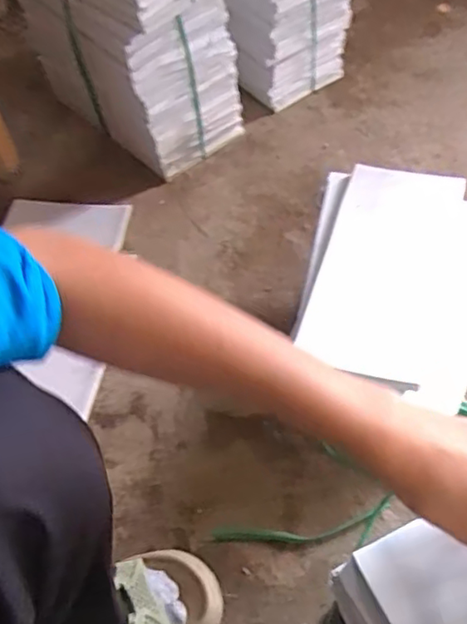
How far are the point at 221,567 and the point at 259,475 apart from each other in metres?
0.102

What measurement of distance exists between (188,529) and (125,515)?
72 millimetres

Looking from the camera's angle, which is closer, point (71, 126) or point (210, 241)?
point (210, 241)

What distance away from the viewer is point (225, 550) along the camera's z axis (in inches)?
23.07

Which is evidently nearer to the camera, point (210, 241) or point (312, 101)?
point (210, 241)

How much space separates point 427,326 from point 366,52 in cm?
64.2

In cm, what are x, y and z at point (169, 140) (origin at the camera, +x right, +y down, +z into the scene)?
(-8.2, -23.7, 85.9)

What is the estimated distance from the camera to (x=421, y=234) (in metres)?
0.674

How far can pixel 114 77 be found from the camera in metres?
0.805

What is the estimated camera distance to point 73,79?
971 millimetres

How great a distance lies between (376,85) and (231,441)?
70.3 centimetres

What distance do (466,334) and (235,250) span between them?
326mm

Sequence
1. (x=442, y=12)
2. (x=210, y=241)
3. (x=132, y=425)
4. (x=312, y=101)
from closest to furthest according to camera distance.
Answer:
(x=132, y=425) → (x=210, y=241) → (x=312, y=101) → (x=442, y=12)

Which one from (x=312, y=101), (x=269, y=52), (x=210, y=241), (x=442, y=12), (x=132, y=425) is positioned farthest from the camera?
(x=442, y=12)

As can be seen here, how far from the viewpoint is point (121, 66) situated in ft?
2.520

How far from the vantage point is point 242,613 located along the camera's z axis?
550mm

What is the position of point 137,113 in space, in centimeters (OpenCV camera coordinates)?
(-11.9, -25.8, 81.8)

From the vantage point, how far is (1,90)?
1.091 m

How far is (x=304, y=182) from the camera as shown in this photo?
888 mm

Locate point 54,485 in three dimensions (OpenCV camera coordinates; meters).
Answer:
(-0.073, 0.073, 0.253)

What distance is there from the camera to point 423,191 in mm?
671

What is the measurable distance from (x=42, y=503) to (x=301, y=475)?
1.399 ft

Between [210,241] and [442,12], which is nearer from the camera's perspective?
[210,241]
